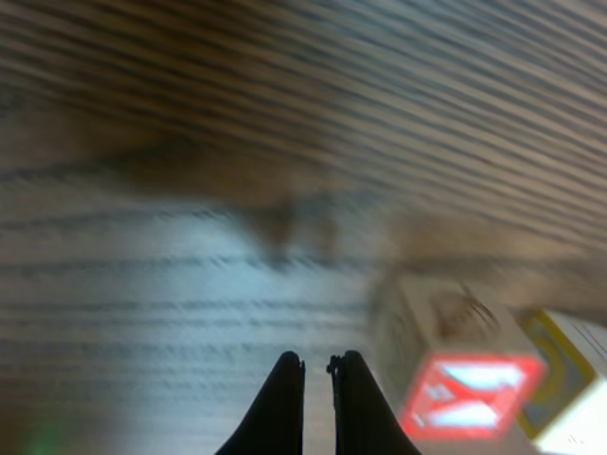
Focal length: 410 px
Q1. camera to the surface at x=301, y=192 distance pls
In metres, please. No need to be exact.
A1. 0.10 m

Q2. distance camera the surface at x=264, y=420
In metres, please. No need to be exact.
A2. 0.06 m

Q3. I'm checking: the surface at x=130, y=82 further than 0.05 m from the camera?
A3. yes

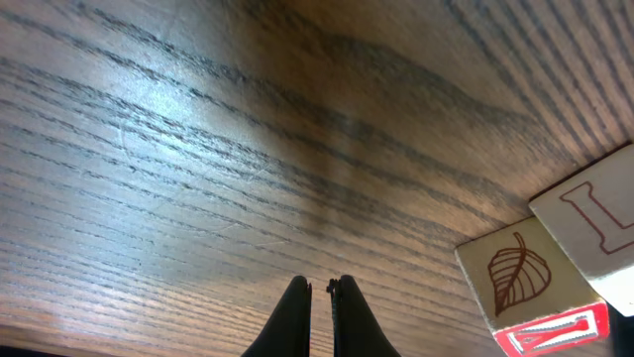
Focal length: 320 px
Q4. camera to the surface at x=195, y=167 distance pls
In metres, please. No need to be exact.
A4. 0.08 m

Q5. distance camera the surface at x=470, y=178
In metres, please. No need to be exact.
A5. 0.09 m

Q6. I'm checking: the surface at x=253, y=336 further than 0.08 m from the camera?
A6. yes

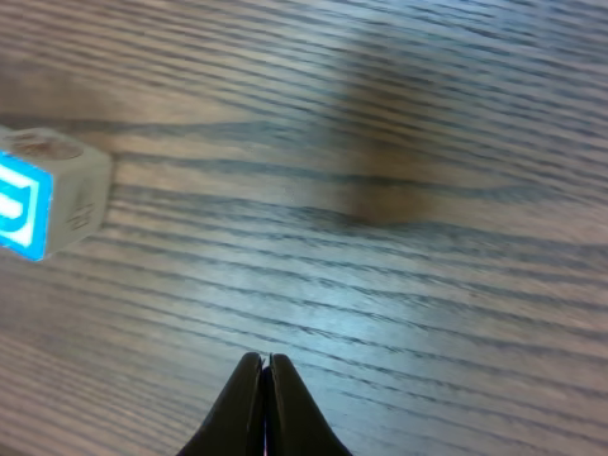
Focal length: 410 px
Q7. camera to the surface at x=122, y=435 distance pls
In metres, please. No need to be exact.
A7. 0.18 m

Q8. distance camera the surface at x=132, y=233
In metres, please. No need to be exact.
A8. 0.14 m

Q9. I'm checking: the surface at x=303, y=322 further than 0.078 m from the camera?
A9. yes

